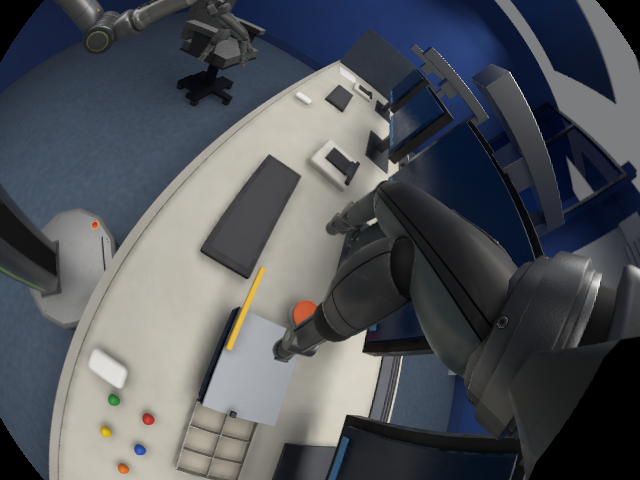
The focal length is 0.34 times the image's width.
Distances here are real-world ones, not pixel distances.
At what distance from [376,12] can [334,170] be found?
370.2 cm

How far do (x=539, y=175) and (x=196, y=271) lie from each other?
90.1 centimetres

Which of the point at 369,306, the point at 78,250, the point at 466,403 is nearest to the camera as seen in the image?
the point at 369,306

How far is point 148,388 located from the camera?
0.308 metres

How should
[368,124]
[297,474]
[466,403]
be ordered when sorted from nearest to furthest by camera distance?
[297,474] → [368,124] → [466,403]

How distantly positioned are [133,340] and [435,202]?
0.588 metres

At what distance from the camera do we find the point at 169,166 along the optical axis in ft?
4.063

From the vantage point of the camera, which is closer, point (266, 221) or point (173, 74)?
point (266, 221)

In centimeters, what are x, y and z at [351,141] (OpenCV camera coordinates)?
(18.1, -56.5, 117.0)

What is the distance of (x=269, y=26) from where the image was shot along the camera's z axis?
2.623 m

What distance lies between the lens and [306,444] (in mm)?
437

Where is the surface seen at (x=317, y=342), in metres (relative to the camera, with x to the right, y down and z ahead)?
(-0.002, 0.063, 0.125)

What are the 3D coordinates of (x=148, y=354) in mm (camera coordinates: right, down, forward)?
(-388, 259, 344)

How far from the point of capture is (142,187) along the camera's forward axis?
1080 millimetres

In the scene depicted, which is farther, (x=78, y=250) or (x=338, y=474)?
(x=78, y=250)

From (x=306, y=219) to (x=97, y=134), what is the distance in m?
1.814

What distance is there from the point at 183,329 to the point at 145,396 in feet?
0.668

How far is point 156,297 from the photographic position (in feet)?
1.339

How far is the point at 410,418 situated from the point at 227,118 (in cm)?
334.3

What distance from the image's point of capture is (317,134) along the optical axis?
100.9 cm

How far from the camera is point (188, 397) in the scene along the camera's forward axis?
1.159 ft

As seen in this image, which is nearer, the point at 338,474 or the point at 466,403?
the point at 338,474

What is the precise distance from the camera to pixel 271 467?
0.355 meters
